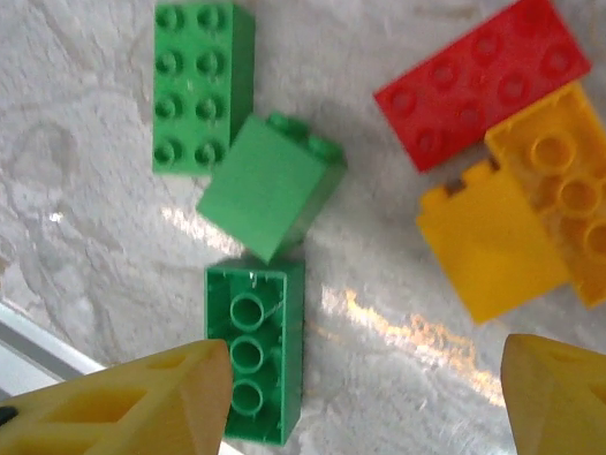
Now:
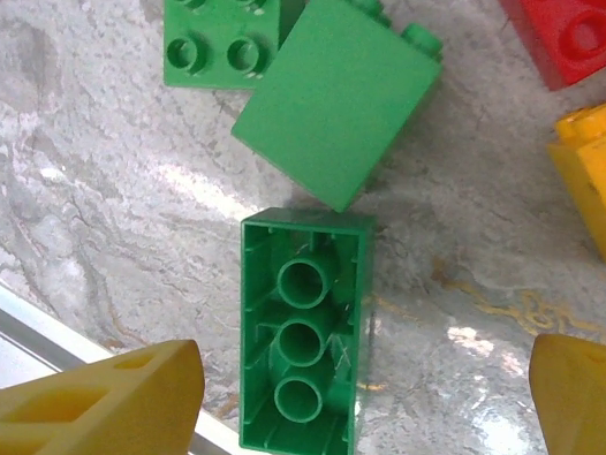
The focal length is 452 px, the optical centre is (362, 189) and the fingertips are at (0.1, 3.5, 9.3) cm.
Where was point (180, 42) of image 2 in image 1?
[162, 145]
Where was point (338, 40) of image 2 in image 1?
[263, 151]
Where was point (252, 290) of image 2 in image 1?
[212, 319]
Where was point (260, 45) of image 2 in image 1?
[216, 147]
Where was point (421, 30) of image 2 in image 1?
[319, 141]
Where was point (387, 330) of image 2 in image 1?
[316, 346]
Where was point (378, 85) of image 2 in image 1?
[289, 180]
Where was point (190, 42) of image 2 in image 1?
[169, 145]
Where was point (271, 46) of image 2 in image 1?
[224, 147]
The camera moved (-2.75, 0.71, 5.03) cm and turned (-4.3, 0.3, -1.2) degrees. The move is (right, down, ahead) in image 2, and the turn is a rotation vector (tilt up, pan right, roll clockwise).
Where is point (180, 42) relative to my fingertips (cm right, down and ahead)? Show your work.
In image 1: (162, 145)
Lens distortion: small
Corrected for the turn = (162, 145) rotated by (4.3, -0.3, 1.2) degrees = (158, 106)
Shift in y = 106 - 42 = 64 px
Pixels from centre = 106 - 189 = -83 px
Depth = (focal length * move down - pixels from centre * move ahead) / shift = (452 * 0.71 - (-83) * 5.03) / 64 = (320.92 - (-417.49)) / 64 = 738.41 / 64 = 11.5 cm
Right of the camera = (x - centre x) * depth / focal length = (180 - 362) * 11.5 / 452 = -4.6 cm
Down from the camera = (y - centre y) * depth / focal length = (42 - 189) * 11.5 / 452 = -3.7 cm
Offset = (right, down, depth) - fingertips = (-4.6, -3.7, 11.5) - (0.1, 3.5, 9.3) = (-4.7, -7.2, 2.2) cm
Between the fingers? no
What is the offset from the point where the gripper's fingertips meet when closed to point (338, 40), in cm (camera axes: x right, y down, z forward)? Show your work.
In image 1: (263, 151)
Lens distortion: small
Corrected for the turn = (263, 151) rotated by (4.3, -0.3, 1.2) degrees = (261, 114)
Shift in x = 261 - 338 = -77 px
Pixels from centre = 261 - 362 = -101 px
Depth = (focal length * move right - pixels from centre * move ahead) / shift = (452 * (-2.75) - (-101) * 5.03) / (-77) = (-1243 - (-508.03)) / (-77) = -734.97 / (-77) = 9.5 cm
Right of the camera = (x - centre x) * depth / focal length = (338 - 362) * 9.5 / 452 = -0.5 cm
Down from the camera = (y - centre y) * depth / focal length = (40 - 189) * 9.5 / 452 = -3.1 cm
Offset = (right, down, depth) - fingertips = (-0.5, -3.1, 9.5) - (0.1, 3.5, 9.3) = (-0.6, -6.6, 0.2) cm
Between the fingers? no
